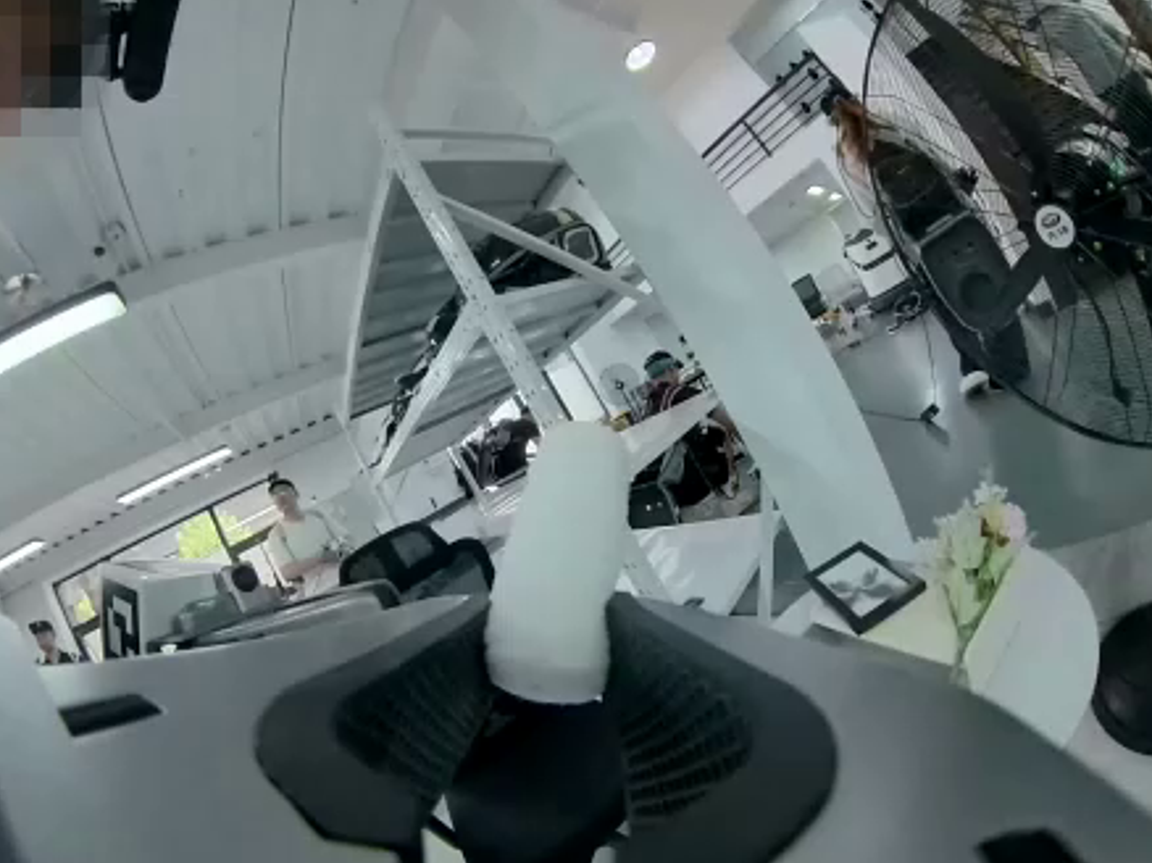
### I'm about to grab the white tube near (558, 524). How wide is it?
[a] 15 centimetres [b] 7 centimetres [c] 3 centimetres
c

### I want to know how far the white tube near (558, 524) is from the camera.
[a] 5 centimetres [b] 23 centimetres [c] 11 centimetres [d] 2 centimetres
c

